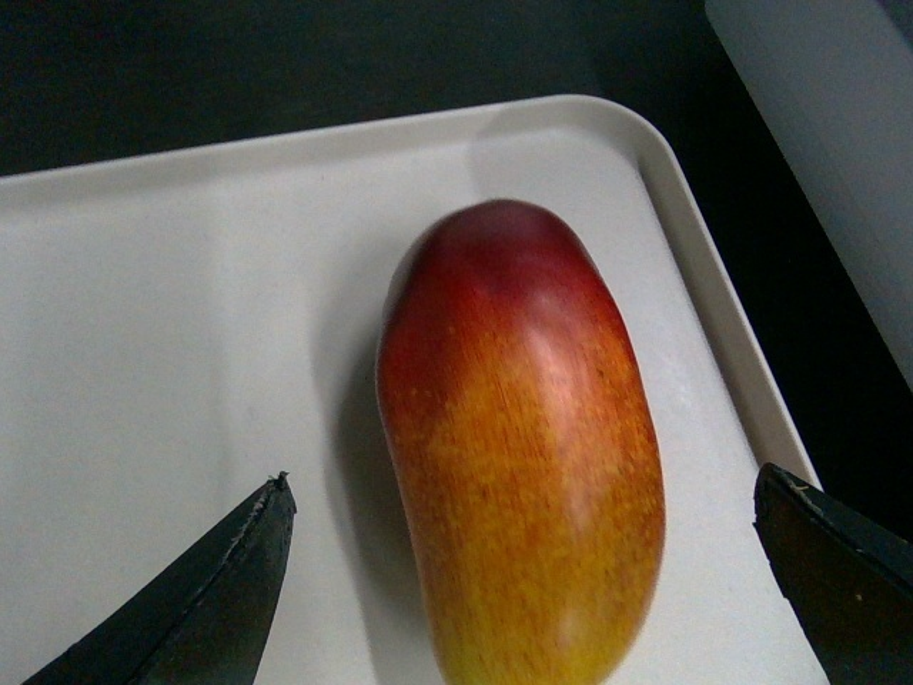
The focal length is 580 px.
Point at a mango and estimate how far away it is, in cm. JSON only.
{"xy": [519, 427], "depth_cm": 10.9}
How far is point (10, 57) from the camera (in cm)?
22.7
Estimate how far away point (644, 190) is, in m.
0.203
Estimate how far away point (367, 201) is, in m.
0.201
